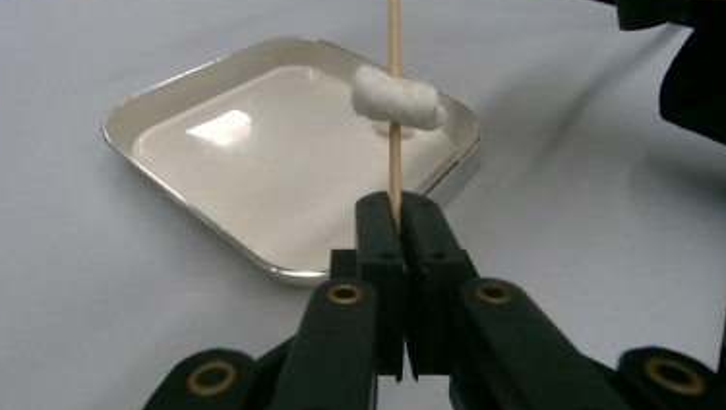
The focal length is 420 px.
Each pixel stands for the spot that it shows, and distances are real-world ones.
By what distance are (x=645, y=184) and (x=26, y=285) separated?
29.8 centimetres

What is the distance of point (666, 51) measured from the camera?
0.369 metres

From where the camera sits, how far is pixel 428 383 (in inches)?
5.66

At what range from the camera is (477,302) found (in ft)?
0.225

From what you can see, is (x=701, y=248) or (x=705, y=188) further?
(x=705, y=188)

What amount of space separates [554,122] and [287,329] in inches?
8.49

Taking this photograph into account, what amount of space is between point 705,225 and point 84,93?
347 millimetres

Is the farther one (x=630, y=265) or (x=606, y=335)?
(x=630, y=265)

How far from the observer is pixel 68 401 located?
0.128 m

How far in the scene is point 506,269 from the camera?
0.606 feet

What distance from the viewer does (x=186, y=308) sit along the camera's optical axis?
154 millimetres

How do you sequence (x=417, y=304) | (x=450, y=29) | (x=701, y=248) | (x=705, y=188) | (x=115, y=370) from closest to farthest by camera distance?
(x=417, y=304) → (x=115, y=370) → (x=701, y=248) → (x=705, y=188) → (x=450, y=29)

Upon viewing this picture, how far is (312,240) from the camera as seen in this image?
0.595 ft

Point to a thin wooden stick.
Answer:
[395, 159]

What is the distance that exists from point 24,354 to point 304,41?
8.76 inches

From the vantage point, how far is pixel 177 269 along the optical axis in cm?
16.5

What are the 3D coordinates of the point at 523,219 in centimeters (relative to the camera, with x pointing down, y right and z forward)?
(0.7, 7.8, 20.8)

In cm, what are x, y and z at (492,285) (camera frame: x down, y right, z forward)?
(1.4, 2.2, 7.3)
